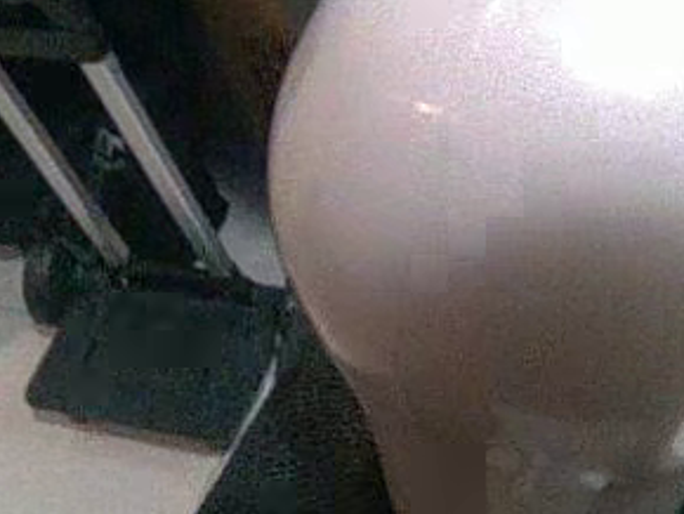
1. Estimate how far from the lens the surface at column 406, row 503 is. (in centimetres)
About 6.3 cm
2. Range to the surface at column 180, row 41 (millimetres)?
About 1006 mm
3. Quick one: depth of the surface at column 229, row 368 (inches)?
About 37.7 in
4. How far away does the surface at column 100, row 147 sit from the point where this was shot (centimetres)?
About 101.2 cm
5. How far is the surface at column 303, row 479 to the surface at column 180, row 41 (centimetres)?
About 98.3 cm
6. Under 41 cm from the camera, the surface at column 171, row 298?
No
